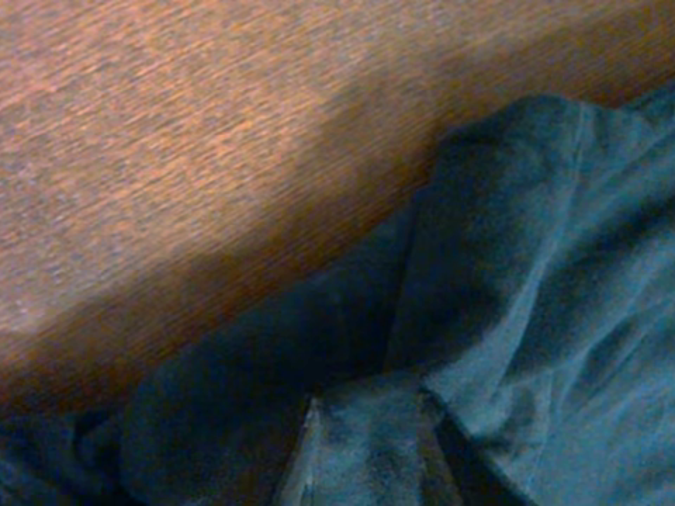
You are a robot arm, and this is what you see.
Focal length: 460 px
measured depth of pixel (509, 179) ... 12 cm
pixel (416, 349) depth from viewpoint ... 12 cm
pixel (660, 487) range from camera ... 17 cm
pixel (539, 395) camera range ... 15 cm
3D distance between pixel (509, 179) and pixel (235, 118) ... 7 cm
